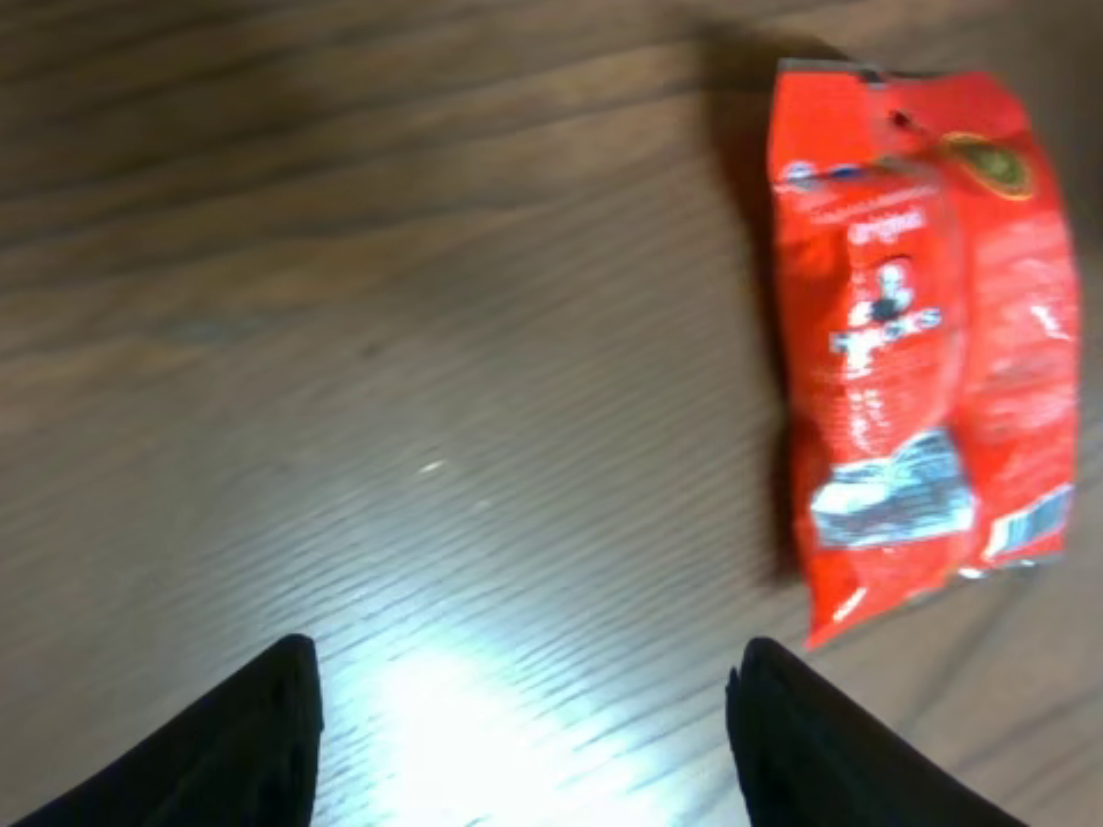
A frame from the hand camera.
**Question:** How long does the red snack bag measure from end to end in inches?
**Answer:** approx. 5.6 in

